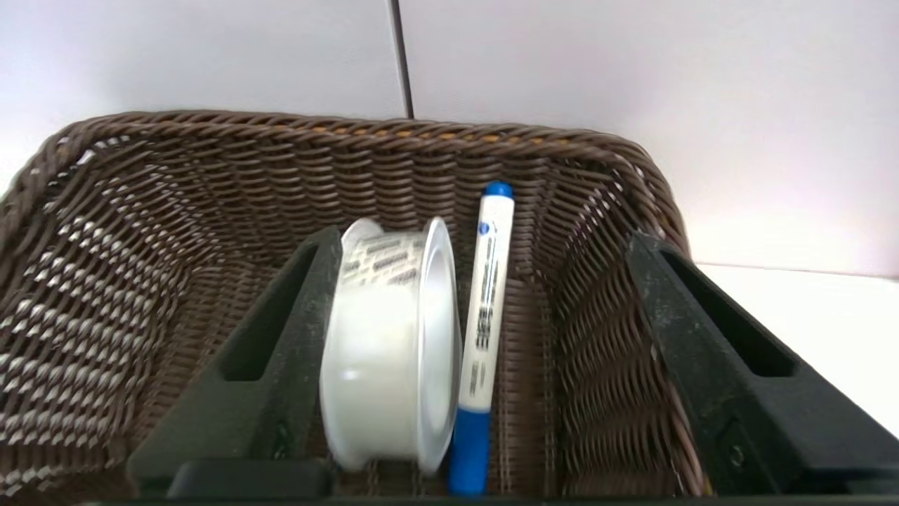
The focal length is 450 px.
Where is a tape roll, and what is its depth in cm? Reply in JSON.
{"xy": [386, 351], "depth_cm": 15.7}
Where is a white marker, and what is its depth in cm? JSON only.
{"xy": [488, 303], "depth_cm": 21.6}
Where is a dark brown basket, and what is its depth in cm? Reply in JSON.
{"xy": [176, 183], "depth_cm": 25.5}
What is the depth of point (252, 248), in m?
0.29
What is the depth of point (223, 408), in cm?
7.4
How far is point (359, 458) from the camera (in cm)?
17.1
